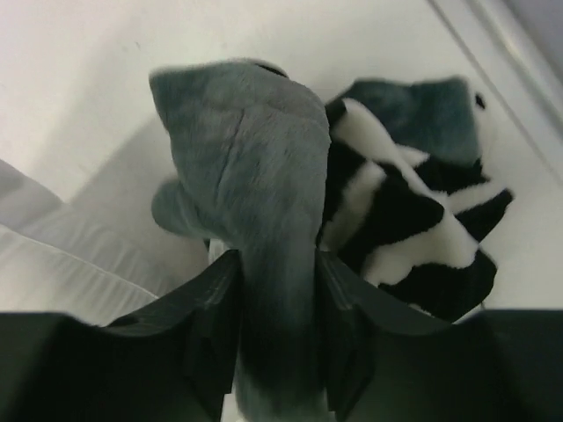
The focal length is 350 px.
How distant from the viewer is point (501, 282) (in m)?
0.326

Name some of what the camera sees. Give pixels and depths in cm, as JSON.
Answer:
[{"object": "pillowcase", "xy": [256, 141], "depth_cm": 12.6}]

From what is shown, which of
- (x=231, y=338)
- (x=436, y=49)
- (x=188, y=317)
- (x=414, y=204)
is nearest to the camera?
(x=188, y=317)

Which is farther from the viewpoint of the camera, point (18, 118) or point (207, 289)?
point (18, 118)

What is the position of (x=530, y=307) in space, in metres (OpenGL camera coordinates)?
(0.233, -0.089, -0.320)

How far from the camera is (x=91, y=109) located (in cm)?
38.8

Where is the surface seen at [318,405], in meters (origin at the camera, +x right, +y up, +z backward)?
(0.012, -0.065, -0.116)

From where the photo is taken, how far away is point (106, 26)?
1.242ft

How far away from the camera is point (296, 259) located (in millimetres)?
117

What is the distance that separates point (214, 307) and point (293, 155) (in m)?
0.064

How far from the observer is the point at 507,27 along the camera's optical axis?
1.035 ft

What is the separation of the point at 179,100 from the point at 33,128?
1.242 ft

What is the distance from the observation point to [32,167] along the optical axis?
413mm

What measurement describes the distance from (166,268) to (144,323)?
0.337m

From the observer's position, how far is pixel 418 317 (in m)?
0.076

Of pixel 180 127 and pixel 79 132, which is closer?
pixel 180 127

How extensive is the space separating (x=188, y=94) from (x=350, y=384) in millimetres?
116

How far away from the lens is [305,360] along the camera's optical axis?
11.4 centimetres
